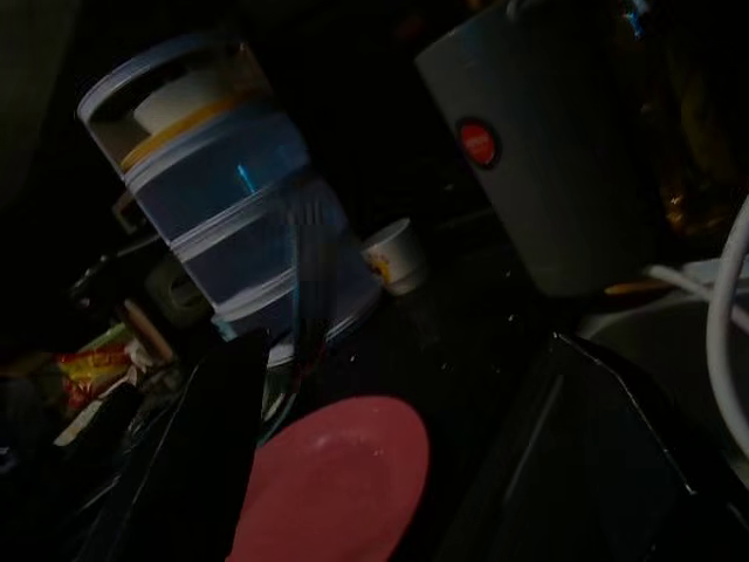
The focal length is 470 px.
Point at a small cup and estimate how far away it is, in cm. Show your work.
Location: (393, 254)
Edge pixels: (373, 271), (420, 247)
Apparent size = sqrt((420 - 373)**2 + (271 - 247)**2) = 53 px
Real size ~ 7.0 cm
Depth = focal length * real size / apparent size = 470 * 7.0 / 53 = 62.1 cm
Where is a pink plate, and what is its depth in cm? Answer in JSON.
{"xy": [336, 482], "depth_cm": 36.1}
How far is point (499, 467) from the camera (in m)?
0.315
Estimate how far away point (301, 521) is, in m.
0.343
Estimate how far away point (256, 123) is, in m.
0.596
